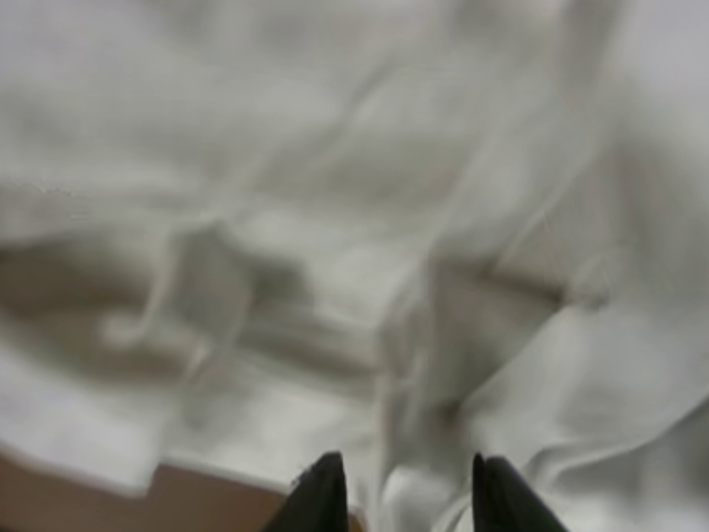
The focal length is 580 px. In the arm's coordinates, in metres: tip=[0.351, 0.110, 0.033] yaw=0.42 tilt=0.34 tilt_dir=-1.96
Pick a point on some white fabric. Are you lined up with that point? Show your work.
White fabric: at (411, 209)
Where the gripper would land: (464, 334)
Gap right in the picture ~ -0.012 m
Gap up in the picture ~ 0.028 m
Picture right, in the arm's axes = (cos(yaw), sin(yaw)) = (cos(0.42), sin(0.42)) = (0.913, 0.408)
Picture up, in the arm's axes = (-sin(yaw), cos(yaw)) = (-0.408, 0.913)
Move = gap right * picture right + gap up * picture up = -0.012 * (0.913, 0.408) + 0.028 * (-0.408, 0.913) = (-0.022, 0.021) m
New position = tip + move = (0.351, 0.110) + (-0.022, 0.021) = (0.329, 0.131) m
Distance to move = sqrt((-0.022)**2 + 0.021**2) = 0.030 m
Lined up (within 0.02 m)? 0.030 >= 0.02, so no
